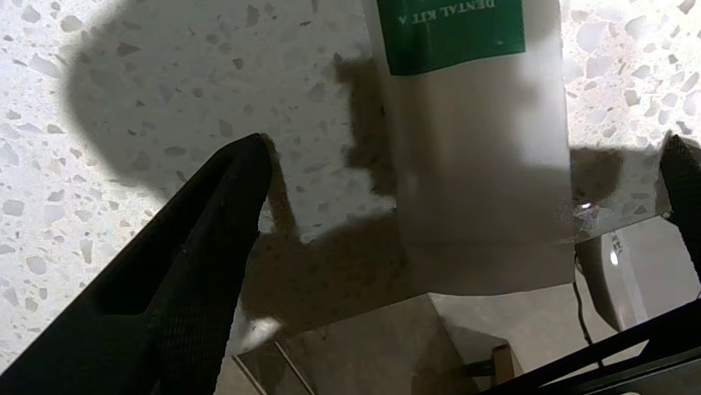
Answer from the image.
Input: How far off is the dental kit packet from whoever took this picture?
Output: approximately 108 millimeters
Input: Depth estimate for pixel x=1, y=166, please.
Output: approximately 144 millimeters
